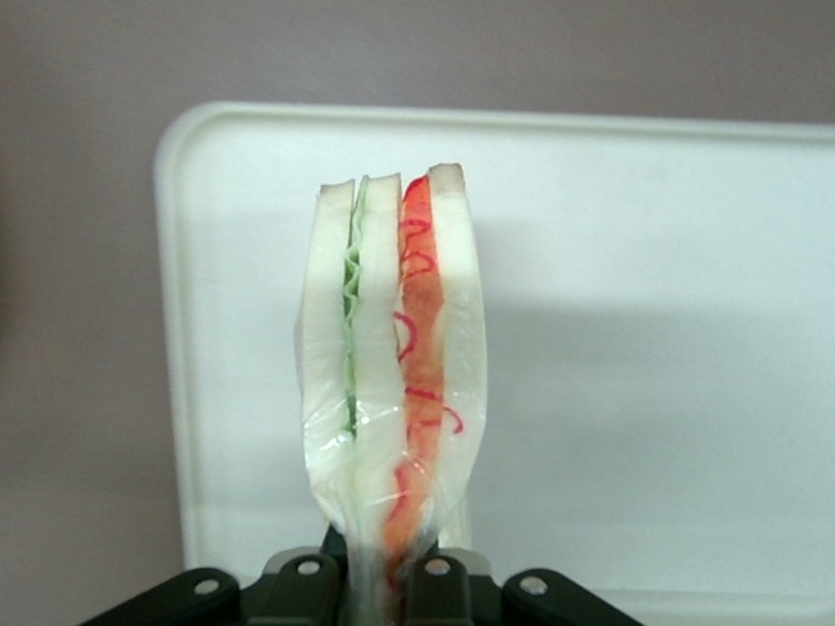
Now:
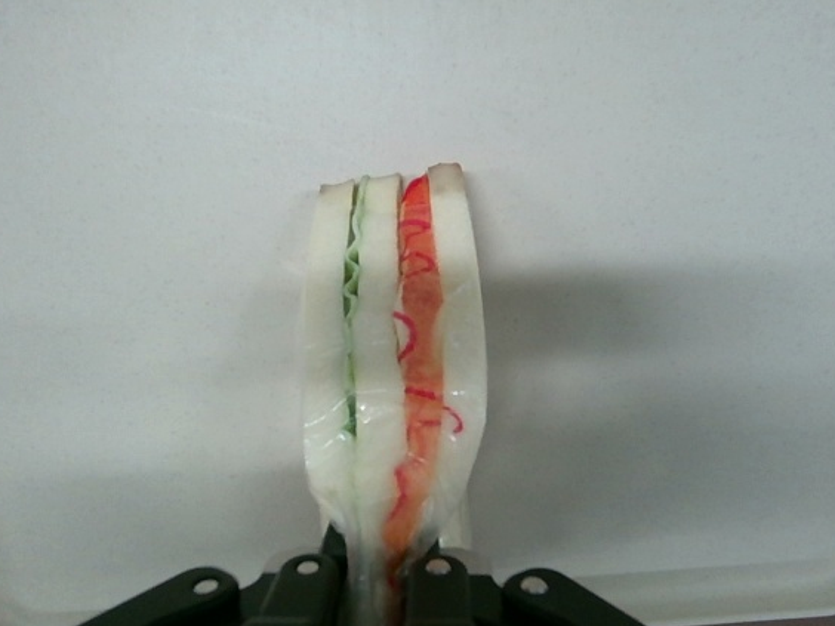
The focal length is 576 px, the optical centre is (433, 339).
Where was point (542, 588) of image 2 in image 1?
on the gripper
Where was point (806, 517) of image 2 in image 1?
[808, 563]
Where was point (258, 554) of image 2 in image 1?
hidden
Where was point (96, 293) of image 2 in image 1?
hidden
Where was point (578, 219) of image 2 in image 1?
[678, 343]
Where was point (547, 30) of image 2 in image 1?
[676, 220]
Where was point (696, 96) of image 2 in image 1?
[768, 273]
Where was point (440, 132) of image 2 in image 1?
[595, 276]
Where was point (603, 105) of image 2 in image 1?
[706, 272]
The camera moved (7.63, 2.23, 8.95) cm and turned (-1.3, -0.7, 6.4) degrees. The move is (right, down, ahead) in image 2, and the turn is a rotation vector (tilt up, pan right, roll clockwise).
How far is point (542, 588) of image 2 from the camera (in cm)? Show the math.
Match in image 1: it moves with the camera, so can't triangulate
Estimated depth ≈ 10.7 cm
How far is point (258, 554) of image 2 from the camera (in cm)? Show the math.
Match in image 1: hidden, so can't triangulate
Estimated depth ≈ 23.0 cm
